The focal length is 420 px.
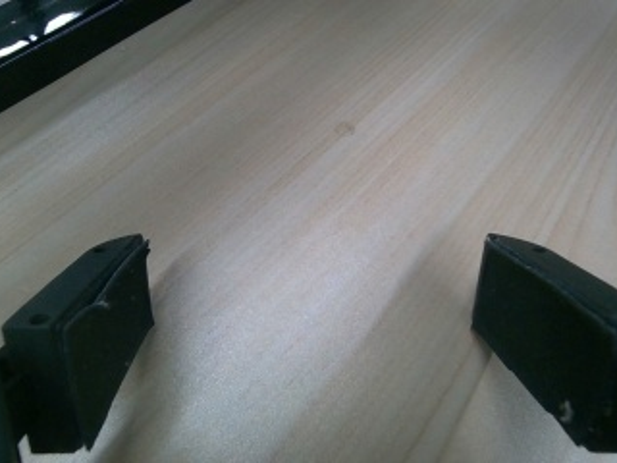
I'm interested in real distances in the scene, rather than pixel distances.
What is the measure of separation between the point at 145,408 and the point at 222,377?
0.059 feet

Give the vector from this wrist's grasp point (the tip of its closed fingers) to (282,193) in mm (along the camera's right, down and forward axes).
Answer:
(-7, -18, 5)

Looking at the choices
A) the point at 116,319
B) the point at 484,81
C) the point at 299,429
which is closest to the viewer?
the point at 116,319

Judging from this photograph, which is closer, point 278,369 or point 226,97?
point 278,369

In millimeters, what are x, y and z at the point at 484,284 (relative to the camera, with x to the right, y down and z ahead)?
(35, 11, 86)

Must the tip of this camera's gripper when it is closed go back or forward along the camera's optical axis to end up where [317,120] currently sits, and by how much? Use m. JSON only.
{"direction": "forward", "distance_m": 0.020}

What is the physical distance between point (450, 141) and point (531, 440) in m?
0.08

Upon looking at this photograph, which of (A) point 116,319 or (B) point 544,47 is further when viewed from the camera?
(B) point 544,47

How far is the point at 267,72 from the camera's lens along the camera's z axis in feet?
0.47

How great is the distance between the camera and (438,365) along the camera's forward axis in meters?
0.10

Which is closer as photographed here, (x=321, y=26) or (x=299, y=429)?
(x=299, y=429)

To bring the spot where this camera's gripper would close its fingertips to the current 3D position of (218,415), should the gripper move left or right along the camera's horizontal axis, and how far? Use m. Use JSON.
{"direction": "left", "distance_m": 0.019}

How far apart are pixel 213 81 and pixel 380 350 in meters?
0.10

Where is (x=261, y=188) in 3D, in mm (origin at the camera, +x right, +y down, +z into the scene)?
(-14, -12, 120)

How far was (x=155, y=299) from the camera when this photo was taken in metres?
0.10

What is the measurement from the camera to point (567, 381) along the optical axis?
6.6cm

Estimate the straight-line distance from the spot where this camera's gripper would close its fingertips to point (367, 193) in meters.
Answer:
0.03

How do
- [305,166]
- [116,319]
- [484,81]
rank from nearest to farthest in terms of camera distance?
[116,319] < [305,166] < [484,81]

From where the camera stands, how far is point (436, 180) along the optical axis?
126mm

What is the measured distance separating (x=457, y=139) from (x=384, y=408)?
8.4 centimetres

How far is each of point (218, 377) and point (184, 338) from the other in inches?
0.49

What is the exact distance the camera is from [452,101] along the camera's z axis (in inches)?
5.59

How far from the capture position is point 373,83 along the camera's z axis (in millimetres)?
143

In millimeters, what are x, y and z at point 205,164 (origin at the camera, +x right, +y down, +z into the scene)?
(-31, -20, 122)

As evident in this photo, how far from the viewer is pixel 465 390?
98 mm

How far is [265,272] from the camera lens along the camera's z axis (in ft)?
0.35

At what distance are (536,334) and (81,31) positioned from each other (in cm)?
15.3
